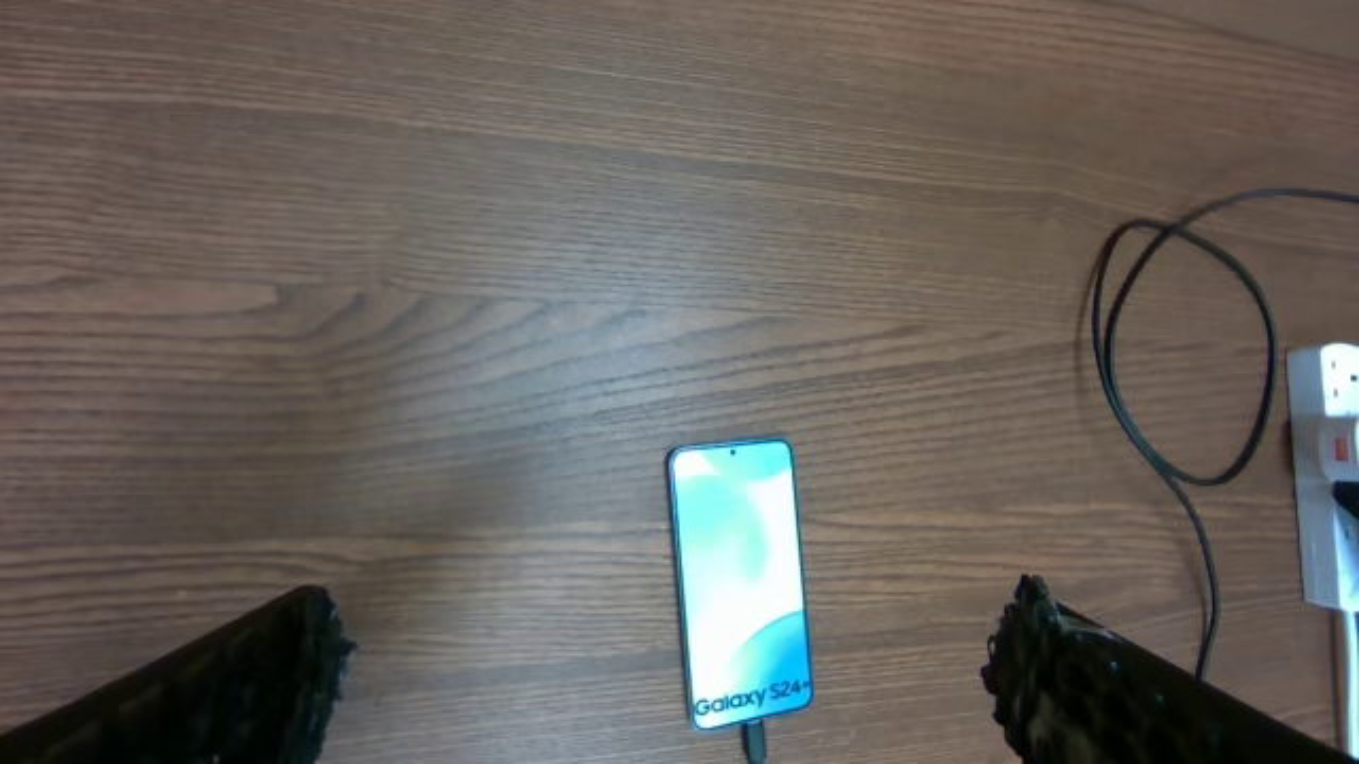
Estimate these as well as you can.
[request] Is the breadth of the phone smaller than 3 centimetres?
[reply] no
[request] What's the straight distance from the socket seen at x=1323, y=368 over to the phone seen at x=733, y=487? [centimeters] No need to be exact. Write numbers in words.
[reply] fifty centimetres
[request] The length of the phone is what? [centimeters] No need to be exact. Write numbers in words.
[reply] sixteen centimetres
